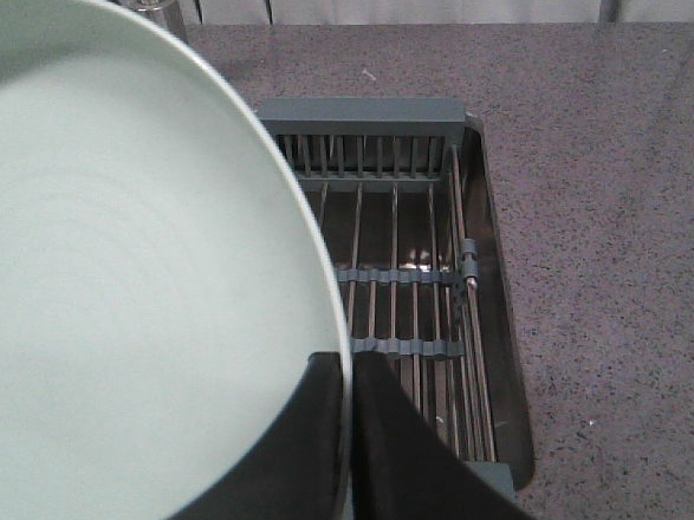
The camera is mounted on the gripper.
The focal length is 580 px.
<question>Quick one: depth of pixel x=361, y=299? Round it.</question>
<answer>47 centimetres</answer>
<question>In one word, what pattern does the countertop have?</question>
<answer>Speckled</answer>
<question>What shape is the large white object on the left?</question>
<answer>Round and disc-like</answer>
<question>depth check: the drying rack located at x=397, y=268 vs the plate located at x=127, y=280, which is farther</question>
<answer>The drying rack</answer>
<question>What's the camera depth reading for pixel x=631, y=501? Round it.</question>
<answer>29 centimetres</answer>
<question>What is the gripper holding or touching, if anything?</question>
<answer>The gripper is holding the edge of a white plate.</answer>
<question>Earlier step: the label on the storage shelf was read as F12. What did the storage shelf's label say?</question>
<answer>F12</answer>
